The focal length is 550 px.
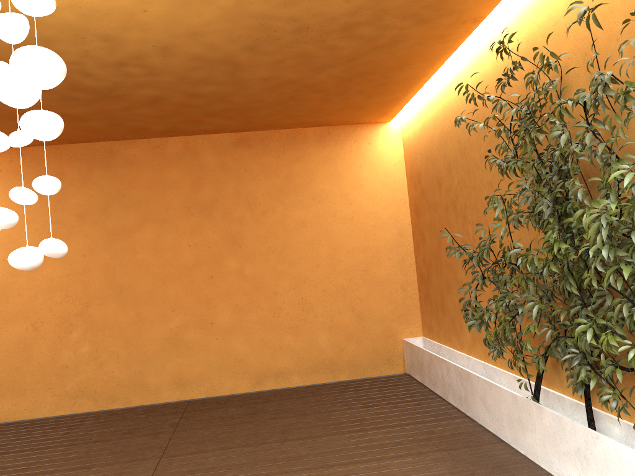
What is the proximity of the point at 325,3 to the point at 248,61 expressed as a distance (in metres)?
1.03

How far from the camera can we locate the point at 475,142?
4.53 m

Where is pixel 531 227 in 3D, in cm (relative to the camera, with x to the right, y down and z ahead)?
(146, -7, 375)

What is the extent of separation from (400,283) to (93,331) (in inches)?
140

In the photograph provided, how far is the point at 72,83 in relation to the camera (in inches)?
171

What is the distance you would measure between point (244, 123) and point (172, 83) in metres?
1.52

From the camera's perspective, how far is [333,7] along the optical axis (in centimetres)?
348

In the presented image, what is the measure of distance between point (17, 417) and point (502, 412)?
509cm

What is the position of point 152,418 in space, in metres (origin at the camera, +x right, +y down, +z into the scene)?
(-1.64, 1.80, 5.47)

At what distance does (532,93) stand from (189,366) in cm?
456

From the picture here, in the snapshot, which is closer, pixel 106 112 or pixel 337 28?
pixel 337 28

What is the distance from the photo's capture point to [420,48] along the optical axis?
4323 mm

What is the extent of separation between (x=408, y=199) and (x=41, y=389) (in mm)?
4679

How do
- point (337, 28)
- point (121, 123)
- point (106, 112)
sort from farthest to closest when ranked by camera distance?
1. point (121, 123)
2. point (106, 112)
3. point (337, 28)

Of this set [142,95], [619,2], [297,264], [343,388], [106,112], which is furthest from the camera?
[297,264]

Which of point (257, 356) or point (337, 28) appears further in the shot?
point (257, 356)

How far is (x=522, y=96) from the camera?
371cm

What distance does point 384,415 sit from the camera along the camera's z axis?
4.81 meters

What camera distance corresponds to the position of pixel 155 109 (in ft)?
17.2

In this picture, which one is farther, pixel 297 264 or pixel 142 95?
pixel 297 264

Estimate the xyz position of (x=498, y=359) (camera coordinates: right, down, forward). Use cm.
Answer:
(148, 99, 447)

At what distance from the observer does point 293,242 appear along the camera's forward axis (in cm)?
643

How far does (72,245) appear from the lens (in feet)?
20.2
